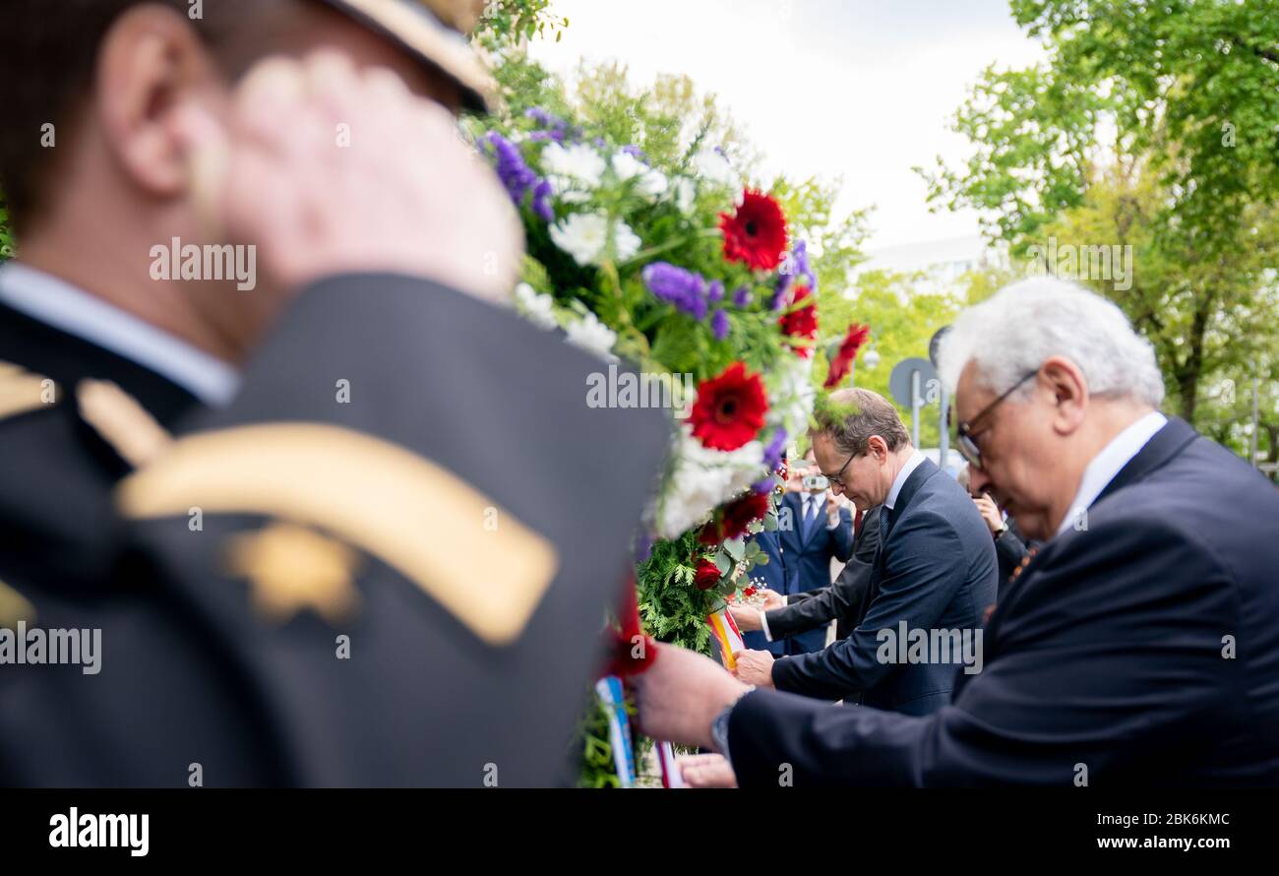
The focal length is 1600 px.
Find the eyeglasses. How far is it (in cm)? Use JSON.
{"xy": [968, 434], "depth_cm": 176.1}
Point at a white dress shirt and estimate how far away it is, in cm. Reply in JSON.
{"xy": [1112, 463], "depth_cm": 164.5}
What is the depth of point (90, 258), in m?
1.068
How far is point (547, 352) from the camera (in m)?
1.031
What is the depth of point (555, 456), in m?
1.020
